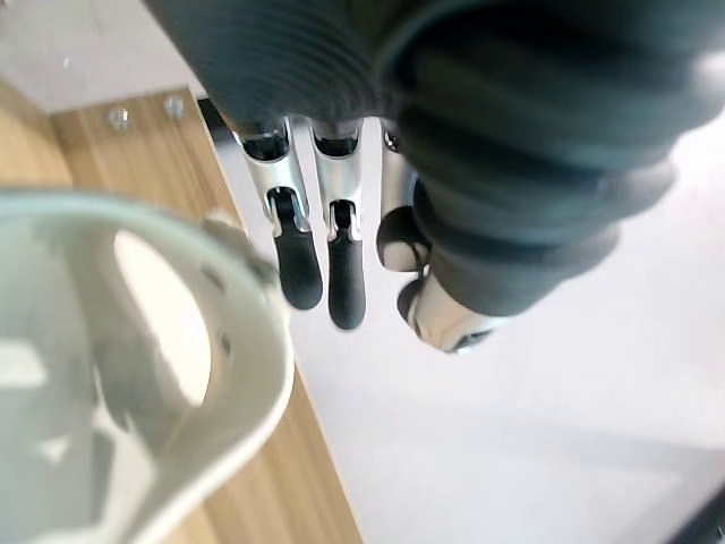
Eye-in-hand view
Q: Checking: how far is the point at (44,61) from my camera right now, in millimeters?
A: 191 mm
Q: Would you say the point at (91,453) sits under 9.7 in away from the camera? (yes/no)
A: yes
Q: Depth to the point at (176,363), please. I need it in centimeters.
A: 15.4 cm
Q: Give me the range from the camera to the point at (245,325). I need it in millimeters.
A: 120 mm
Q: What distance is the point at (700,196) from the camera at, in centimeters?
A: 39.5 cm
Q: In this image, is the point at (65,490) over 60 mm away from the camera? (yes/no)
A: yes
